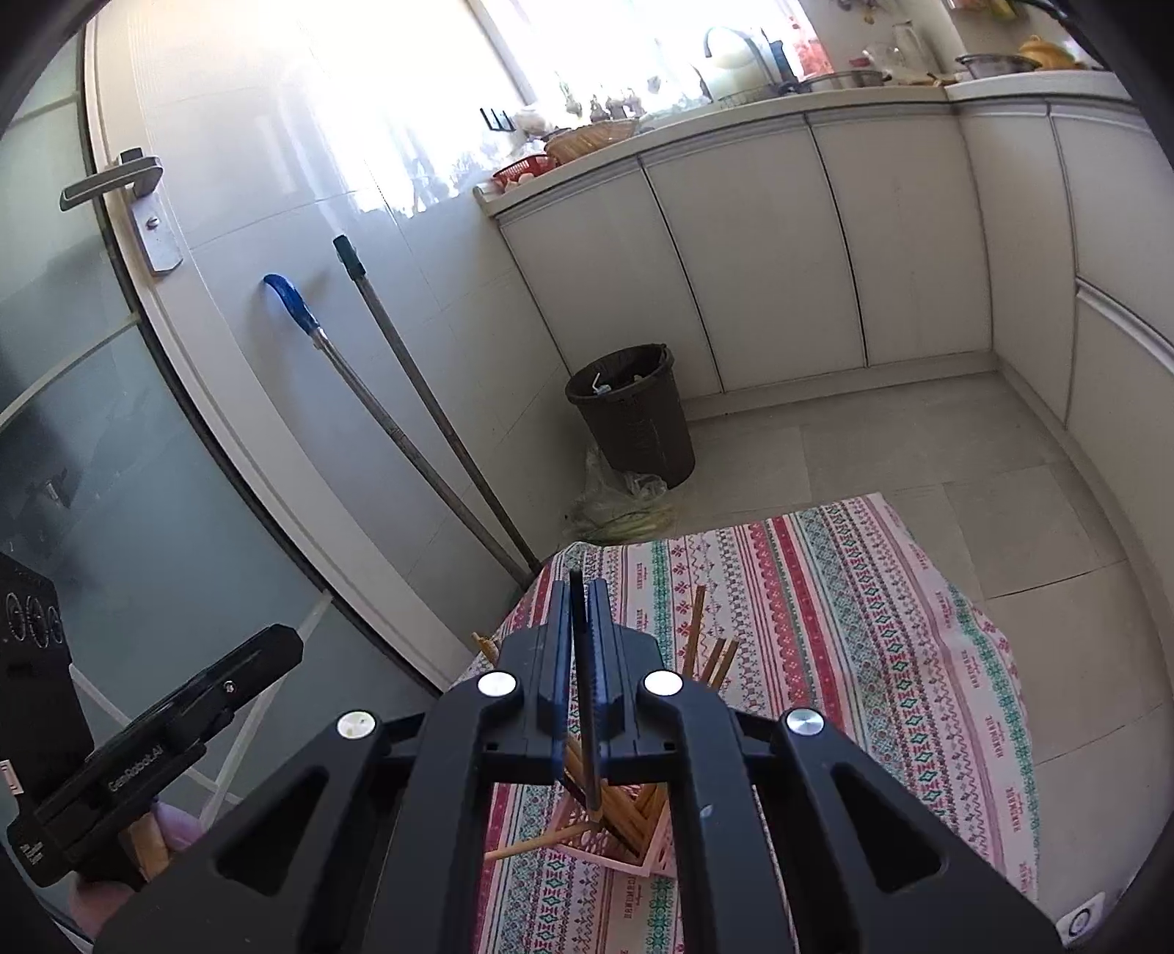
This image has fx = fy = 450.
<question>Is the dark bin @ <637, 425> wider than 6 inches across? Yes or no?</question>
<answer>yes</answer>
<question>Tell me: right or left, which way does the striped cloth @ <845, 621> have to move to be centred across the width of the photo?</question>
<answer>left</answer>
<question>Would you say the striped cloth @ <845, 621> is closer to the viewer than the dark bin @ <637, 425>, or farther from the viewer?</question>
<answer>closer</answer>
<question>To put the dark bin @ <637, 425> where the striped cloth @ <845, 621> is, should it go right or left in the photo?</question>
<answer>right</answer>
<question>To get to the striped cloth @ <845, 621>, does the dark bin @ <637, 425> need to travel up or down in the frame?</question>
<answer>down</answer>
